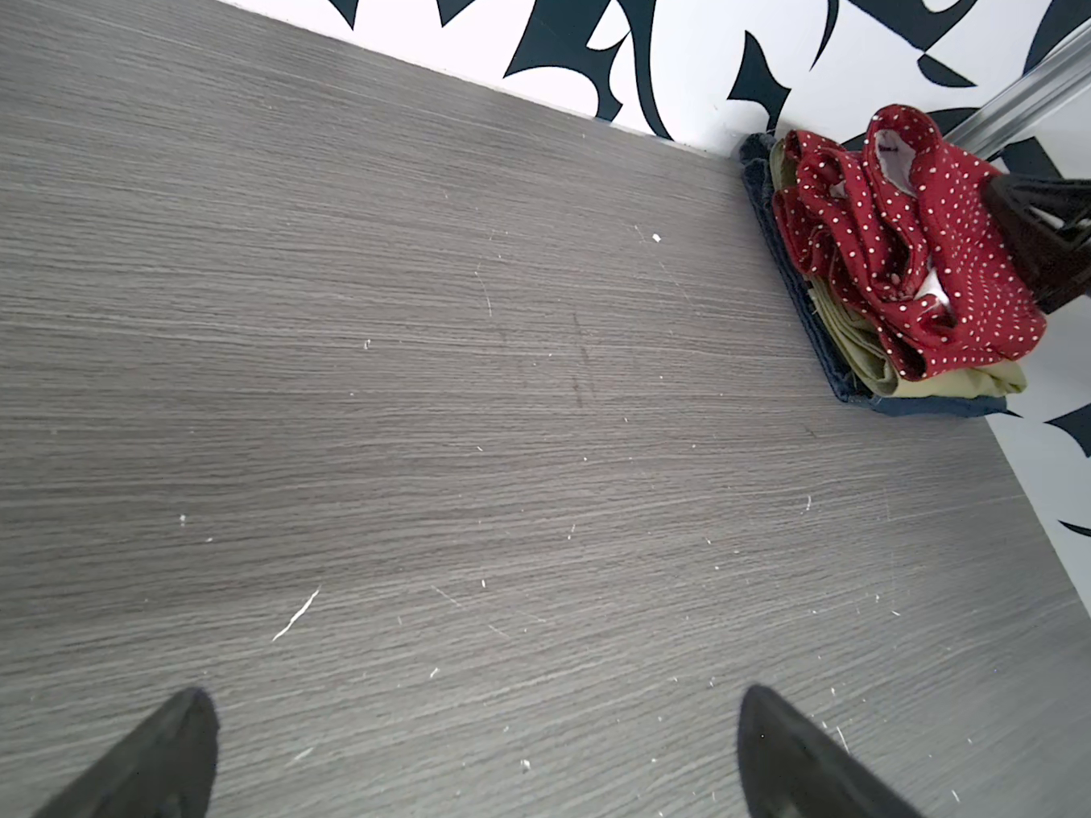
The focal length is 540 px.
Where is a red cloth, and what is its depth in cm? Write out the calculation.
Position in the image: (876, 238)
Edge pixels: (868, 131), (942, 372)
Span in the image = sqrt((942 - 868)**2 + (372 - 131)**2) = 252 px
Physical span ~ 19.0 cm
Depth = focal length * physical span / span in the image = 540 * 19.0 / 252 = 40.7 cm
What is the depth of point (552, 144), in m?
0.411
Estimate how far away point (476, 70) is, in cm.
43.2
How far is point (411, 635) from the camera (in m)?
0.229
